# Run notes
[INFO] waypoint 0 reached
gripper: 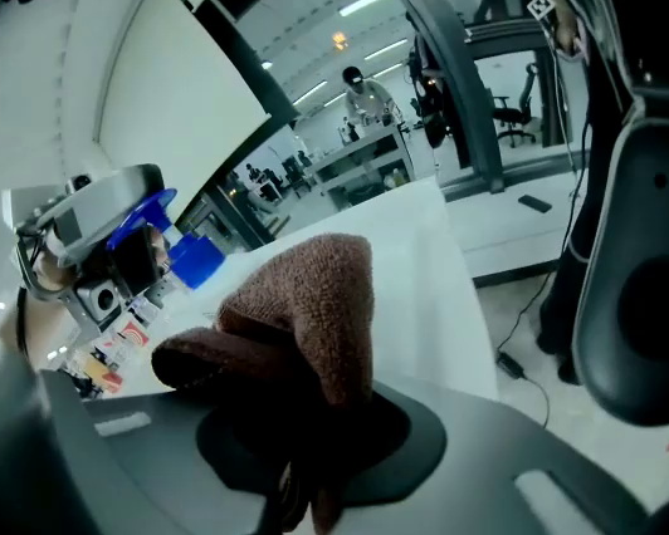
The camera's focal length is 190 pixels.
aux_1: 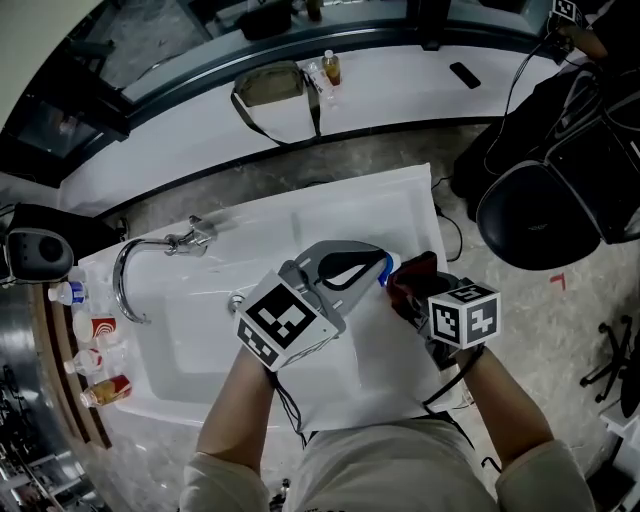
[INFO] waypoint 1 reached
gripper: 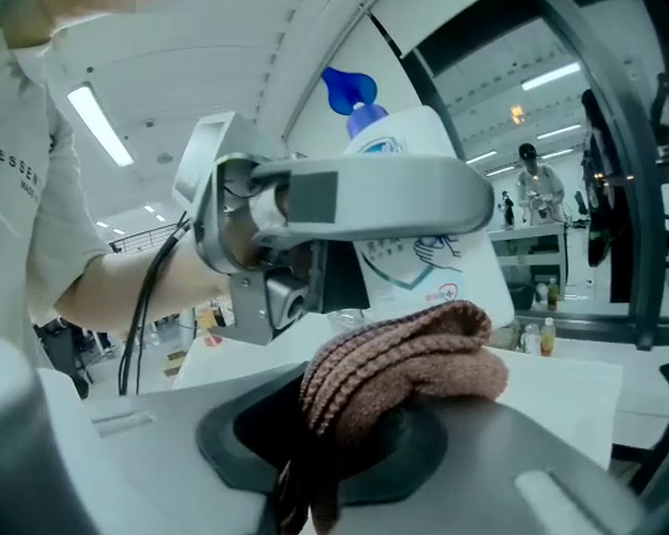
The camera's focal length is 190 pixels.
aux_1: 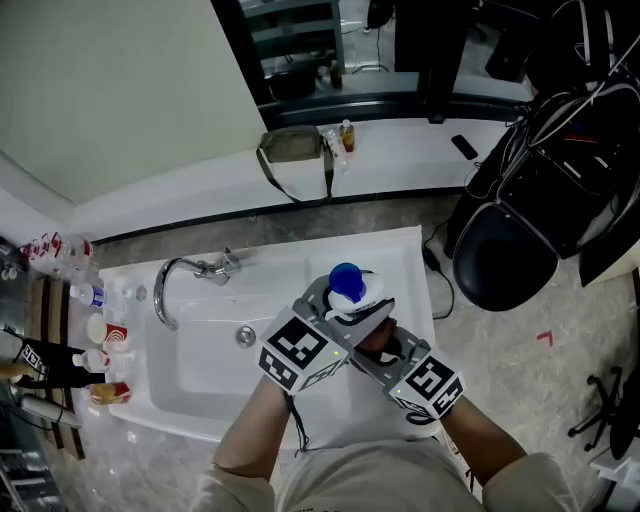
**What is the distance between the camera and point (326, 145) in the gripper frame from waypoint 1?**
Somewhere near 1491 mm.

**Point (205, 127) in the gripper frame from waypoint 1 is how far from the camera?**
Looks like 103 mm.

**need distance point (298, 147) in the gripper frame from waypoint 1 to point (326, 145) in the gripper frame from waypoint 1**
That's roughly 596 mm.

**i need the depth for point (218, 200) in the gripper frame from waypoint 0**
Approximately 1180 mm.

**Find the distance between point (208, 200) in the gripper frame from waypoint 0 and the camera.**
About 1139 mm.

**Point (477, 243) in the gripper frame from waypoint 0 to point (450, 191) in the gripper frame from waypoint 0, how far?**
Close to 416 mm.

